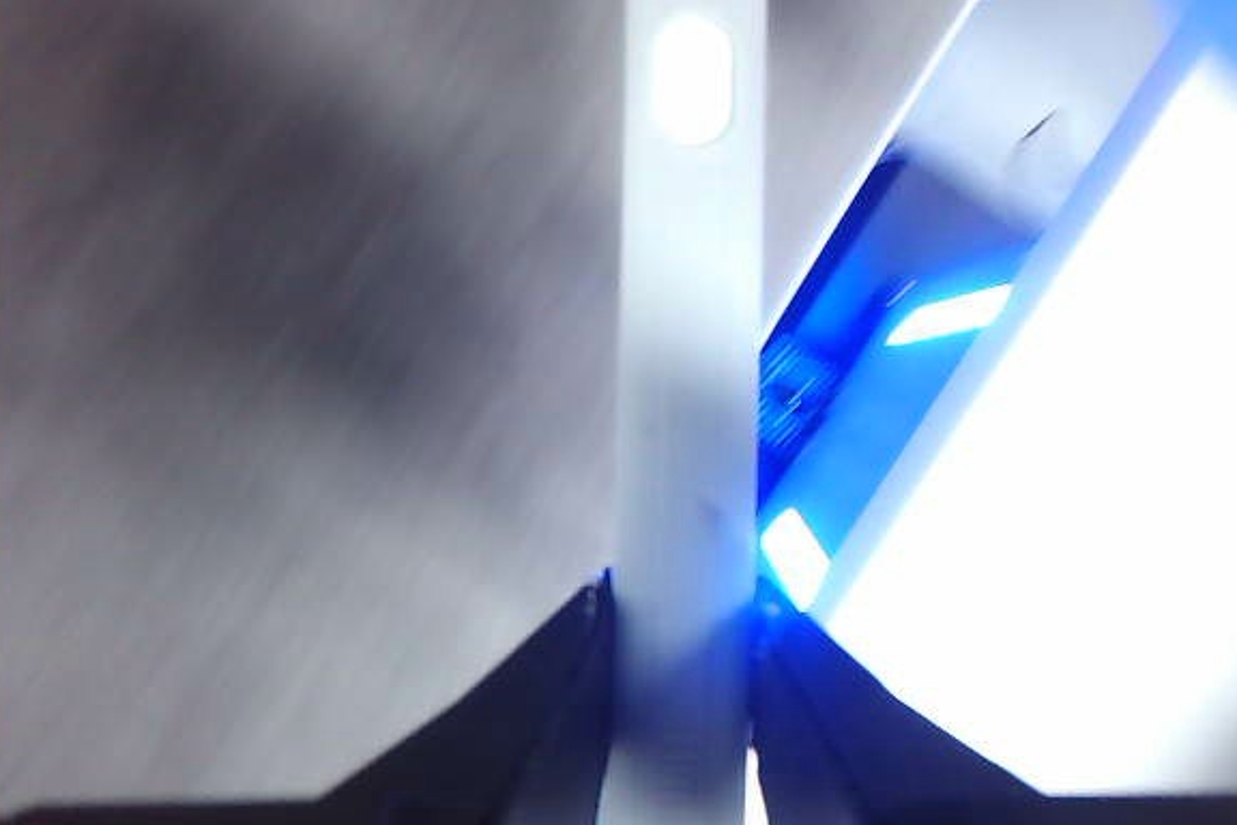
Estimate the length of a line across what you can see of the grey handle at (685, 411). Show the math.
Actual span ≈ 1.6 cm
Edge pixels: (620, 409), (755, 414)
Apparent span = sqrt((755 - 620)^2 + (414 - 409)^2) = 135 px
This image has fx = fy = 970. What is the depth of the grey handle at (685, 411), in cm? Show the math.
Distance = focal length * actual span / apparent span = 970 * 1.6 / 135 = 11.5 cm
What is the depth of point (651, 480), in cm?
11.3
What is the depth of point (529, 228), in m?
0.211
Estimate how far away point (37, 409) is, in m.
0.203
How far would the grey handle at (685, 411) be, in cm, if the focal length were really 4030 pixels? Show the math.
Distance = focal length * actual span / apparent span = 4030 * 1.6 / 135 = 47.8 cm
